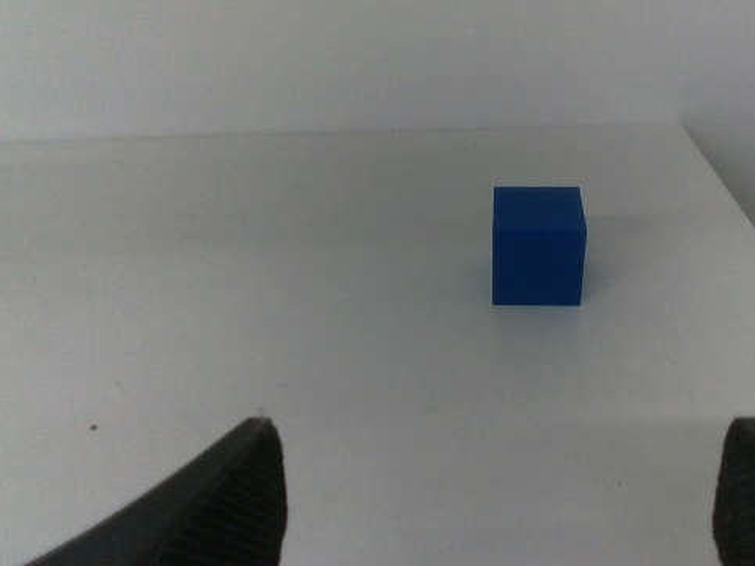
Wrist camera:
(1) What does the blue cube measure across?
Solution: Roughly 4.7cm.
